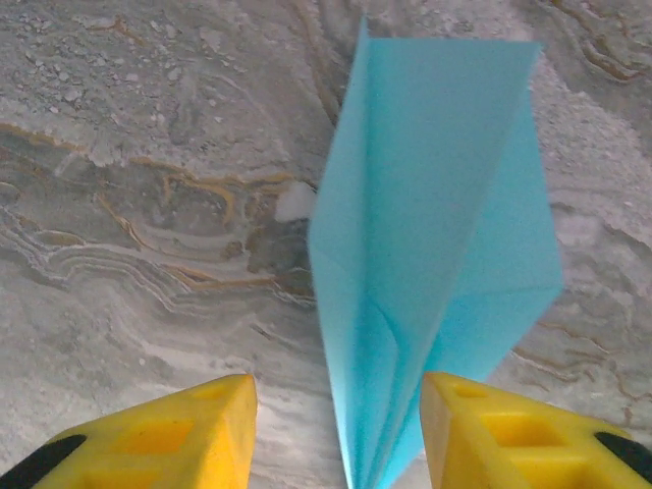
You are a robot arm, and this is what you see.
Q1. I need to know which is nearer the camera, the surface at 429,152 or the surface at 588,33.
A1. surface at 429,152

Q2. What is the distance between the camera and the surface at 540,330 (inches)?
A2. 7.4

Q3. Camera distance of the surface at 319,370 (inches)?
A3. 6.7

